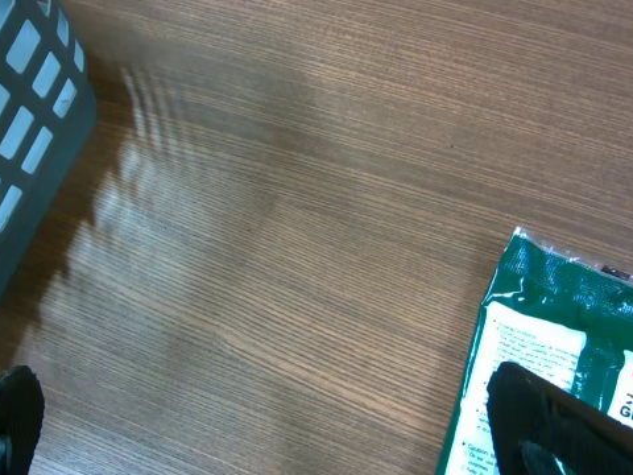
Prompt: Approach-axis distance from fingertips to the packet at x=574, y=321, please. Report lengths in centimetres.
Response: 12.0

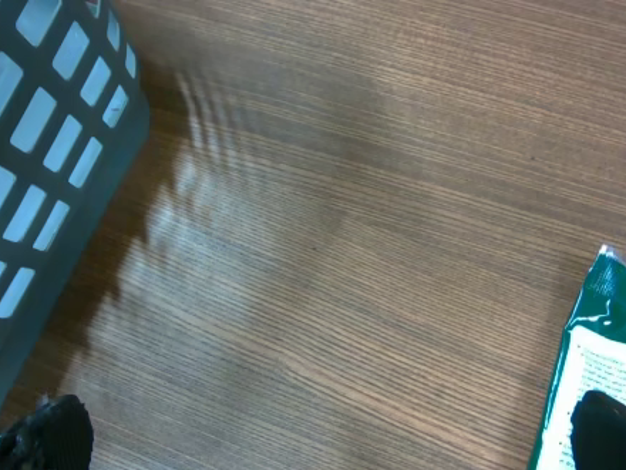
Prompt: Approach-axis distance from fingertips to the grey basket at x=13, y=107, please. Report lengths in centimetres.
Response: 11.8

